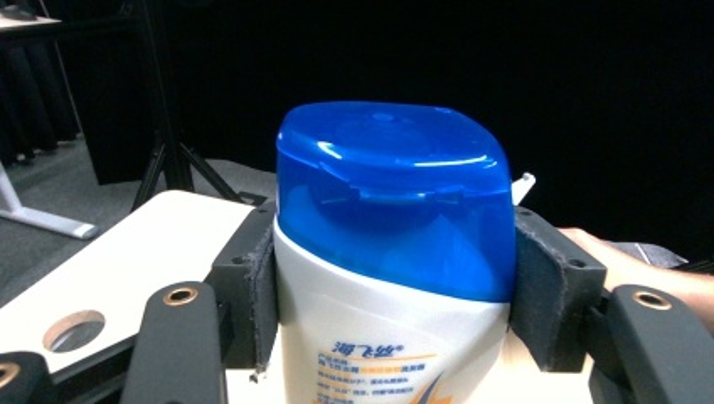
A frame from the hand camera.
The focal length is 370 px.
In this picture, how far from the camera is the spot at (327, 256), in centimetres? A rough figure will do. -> The camera is 7 centimetres from the spot at (327, 256).
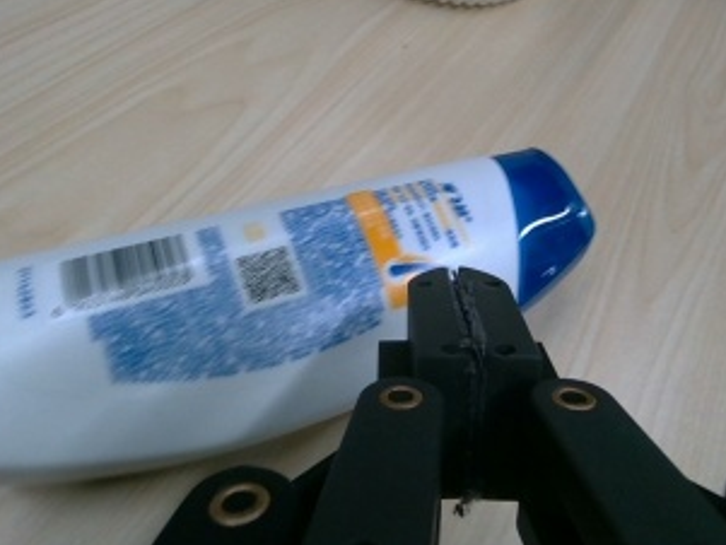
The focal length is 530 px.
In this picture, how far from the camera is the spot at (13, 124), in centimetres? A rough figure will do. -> The camera is 19 centimetres from the spot at (13, 124).
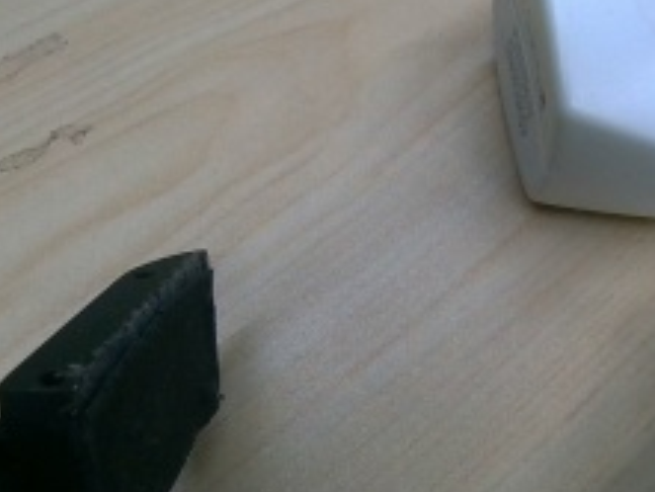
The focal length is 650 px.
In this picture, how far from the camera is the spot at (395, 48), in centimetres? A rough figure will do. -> The camera is 14 centimetres from the spot at (395, 48).
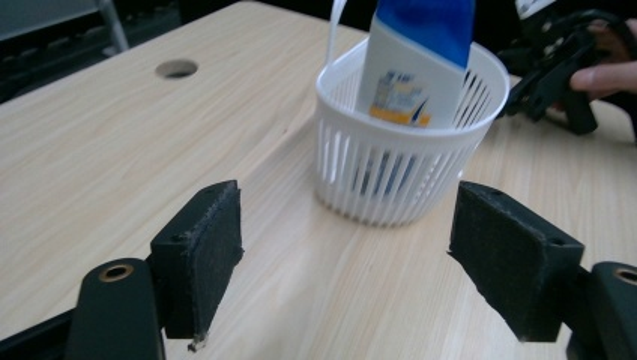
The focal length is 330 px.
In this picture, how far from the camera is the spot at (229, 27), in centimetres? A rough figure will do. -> The camera is 48 centimetres from the spot at (229, 27).
